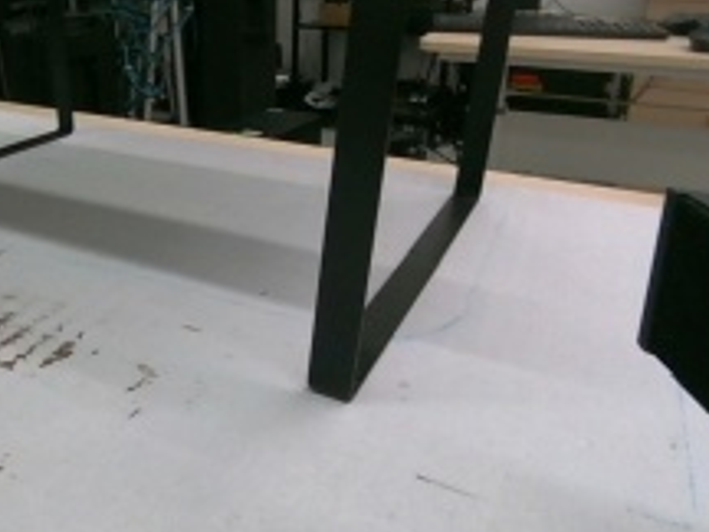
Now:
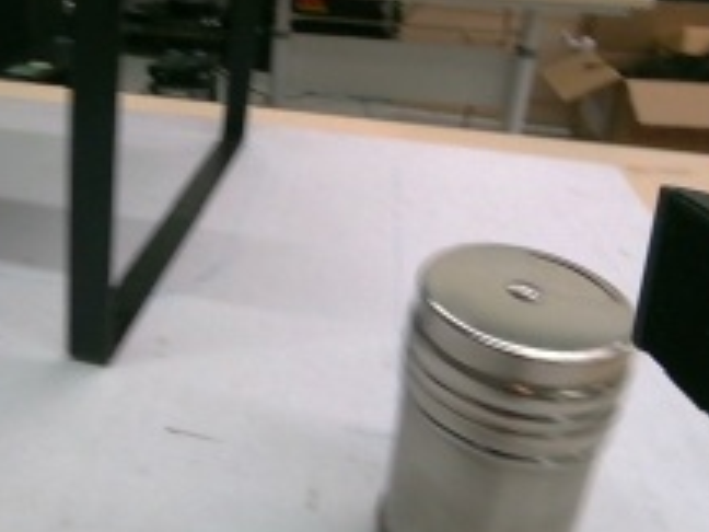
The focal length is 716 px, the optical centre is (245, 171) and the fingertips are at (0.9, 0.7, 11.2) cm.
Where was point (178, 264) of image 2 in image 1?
[418, 311]
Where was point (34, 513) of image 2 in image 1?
out of view
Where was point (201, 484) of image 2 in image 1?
out of view
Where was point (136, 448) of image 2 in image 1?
[383, 490]
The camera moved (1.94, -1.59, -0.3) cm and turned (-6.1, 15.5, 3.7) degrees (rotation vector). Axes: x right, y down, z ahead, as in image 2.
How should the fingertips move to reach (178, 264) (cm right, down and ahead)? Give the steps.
Same point in image 1: (418, 311)
Lens distortion: small
Corrected for the turn = (418, 311) rotated by (6.1, -15.5, -3.7) degrees = (226, 225)
Disparity in x = 226 - 178 = 48 px
Pixels from centre = 226 - 245 = -19 px
Depth = (focal length × move right - pixels from centre × move ahead) / disparity = (716 × 1.94 - (-19) × (-0.3)) / 48 = (1389.04 - 5.7) / 48 = 1383.34 / 48 = 28.8 cm
Right of the camera = (x - centre x) × depth / focal length = (178 - 245) × 28.8 / 716 = -2.7 cm
Down from the camera = (y - centre y) × depth / focal length = (264 - 171) × 28.8 / 716 = 3.7 cm
Offset = (right, down, depth) - fingertips = (-2.7, 3.7, 28.8) - (0.9, 0.7, 11.2) = (-3.6, 3.0, 17.6) cm
Between the fingers? no
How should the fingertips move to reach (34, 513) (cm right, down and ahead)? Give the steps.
Same point in image 1: out of view, so can't triangulate
Estimated depth ≈ 17.9 cm
Right of the camera = (x - centre x) × depth / focal length = (34 - 245) × 17.9 / 716 = -5.3 cm
Down from the camera = (y - centre y) × depth / focal length = (513 - 171) × 17.9 / 716 = 8.5 cm
Offset = (right, down, depth) - fingertips = (-5.3, 8.5, 17.9) - (0.9, 0.7, 11.2) = (-6.2, 7.8, 6.7) cm
Between the fingers? no
